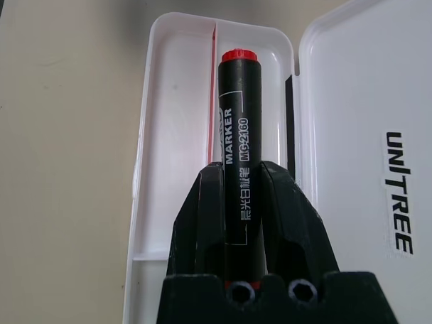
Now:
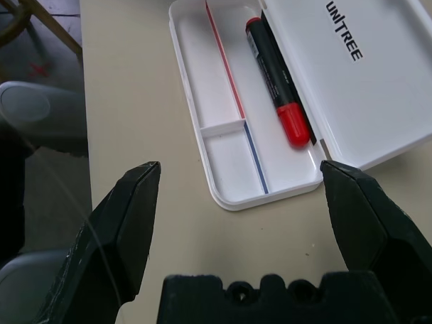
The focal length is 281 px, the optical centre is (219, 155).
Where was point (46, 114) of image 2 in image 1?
out of view
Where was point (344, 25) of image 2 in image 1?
[403, 185]
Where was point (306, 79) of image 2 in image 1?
hidden
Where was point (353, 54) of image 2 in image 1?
[399, 238]
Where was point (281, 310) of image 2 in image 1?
on the gripper
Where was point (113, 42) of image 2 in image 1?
[50, 45]
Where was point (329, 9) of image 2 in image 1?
[389, 142]
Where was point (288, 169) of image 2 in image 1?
out of view
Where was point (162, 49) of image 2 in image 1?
[124, 82]
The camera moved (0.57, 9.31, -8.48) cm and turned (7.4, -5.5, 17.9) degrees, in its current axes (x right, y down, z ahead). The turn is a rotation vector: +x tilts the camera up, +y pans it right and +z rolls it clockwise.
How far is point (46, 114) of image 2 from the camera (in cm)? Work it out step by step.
Same point in image 1: out of view, so can't triangulate
Estimated depth ≈ 38.7 cm
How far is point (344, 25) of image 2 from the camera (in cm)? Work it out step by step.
Same point in image 1: (403, 185)
Lens distortion: small
With the camera's turn undone = (403, 185) rotated by (-7.4, 5.5, -17.9) degrees = (452, 157)
Parallax in y = 157 - 25 = 132 px
Pixels from centre = 157 - 155 = 2 px
Depth = (focal length × move down - pixels from centre × move ahead) / parallax = (281 × 9.31 - 2 × (-8.48)) / 132 = (2616.11 - (-16.96)) / 132 = 2633.07 / 132 = 19.9 cm
